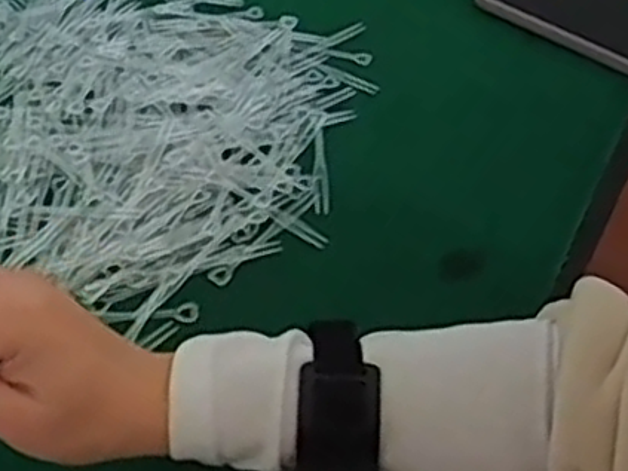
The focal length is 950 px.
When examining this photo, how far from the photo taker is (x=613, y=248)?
1.501m

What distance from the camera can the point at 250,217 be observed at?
0.556 metres

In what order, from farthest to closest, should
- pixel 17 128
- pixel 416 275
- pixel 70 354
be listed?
pixel 17 128, pixel 416 275, pixel 70 354

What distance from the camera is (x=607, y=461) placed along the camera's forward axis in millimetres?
381

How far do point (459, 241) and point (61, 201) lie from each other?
0.235 metres

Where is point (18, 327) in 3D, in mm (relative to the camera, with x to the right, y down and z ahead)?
(-116, 36, 386)

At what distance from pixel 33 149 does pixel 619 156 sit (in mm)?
366

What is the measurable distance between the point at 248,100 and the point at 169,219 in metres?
0.106

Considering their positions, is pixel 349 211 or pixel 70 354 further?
pixel 349 211

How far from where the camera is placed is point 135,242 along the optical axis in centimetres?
54.6

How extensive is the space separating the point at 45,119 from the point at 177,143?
9.2cm

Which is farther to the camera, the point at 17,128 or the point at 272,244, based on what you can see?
the point at 17,128

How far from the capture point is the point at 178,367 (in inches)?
16.74

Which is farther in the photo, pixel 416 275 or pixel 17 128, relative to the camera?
pixel 17 128

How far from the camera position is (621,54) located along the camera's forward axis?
61.7cm

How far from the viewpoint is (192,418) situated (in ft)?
1.363

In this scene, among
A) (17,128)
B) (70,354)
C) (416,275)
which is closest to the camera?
(70,354)

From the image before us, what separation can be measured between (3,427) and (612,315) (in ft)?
0.862

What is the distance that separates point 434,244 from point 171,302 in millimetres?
153

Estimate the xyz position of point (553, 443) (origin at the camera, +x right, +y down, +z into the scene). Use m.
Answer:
(0.100, 0.087, 0.401)

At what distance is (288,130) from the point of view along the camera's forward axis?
600 mm

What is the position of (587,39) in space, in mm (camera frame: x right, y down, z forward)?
(185, -132, 630)

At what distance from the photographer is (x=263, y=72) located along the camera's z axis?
2.086 ft
